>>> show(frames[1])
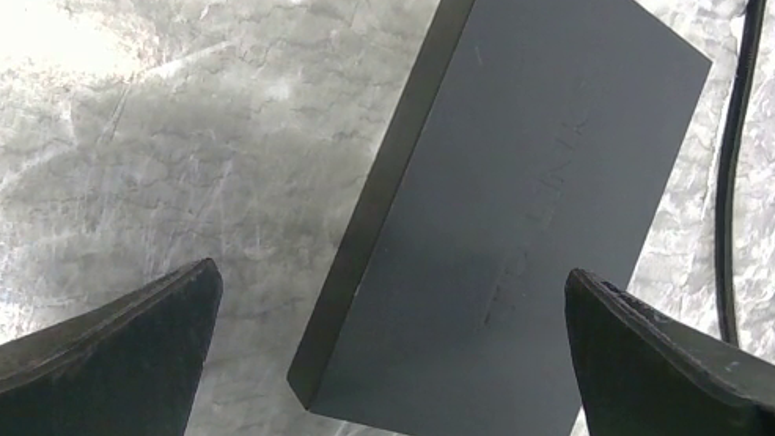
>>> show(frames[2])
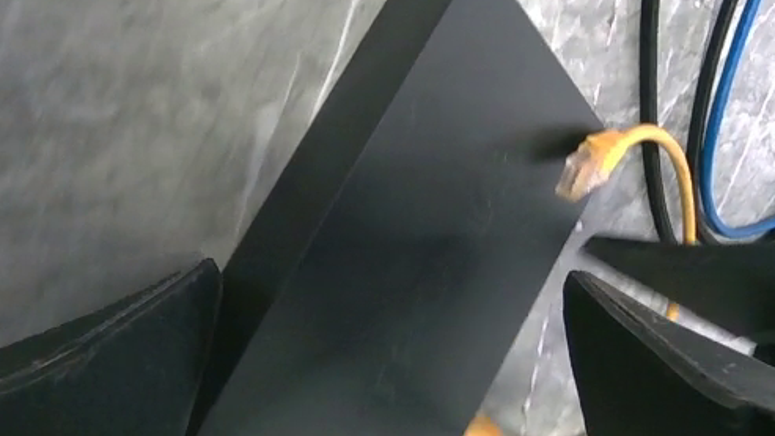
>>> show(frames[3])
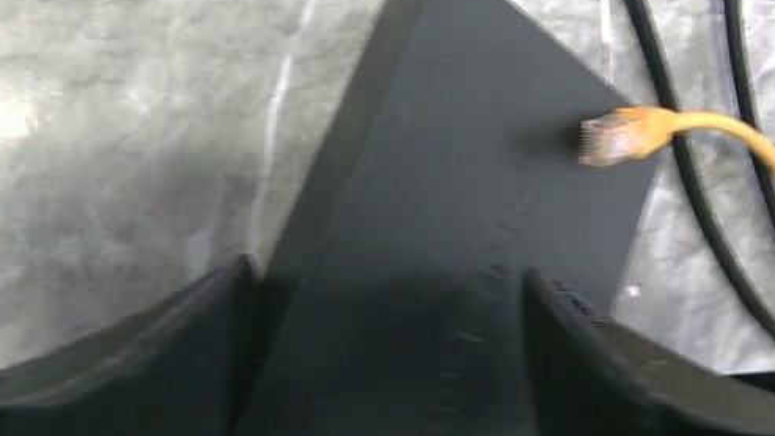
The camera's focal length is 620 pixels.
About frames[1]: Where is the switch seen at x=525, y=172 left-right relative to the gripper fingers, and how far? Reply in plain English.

4.1 cm right to line up with the switch seen at x=525, y=172.

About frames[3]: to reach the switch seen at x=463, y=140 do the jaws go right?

yes

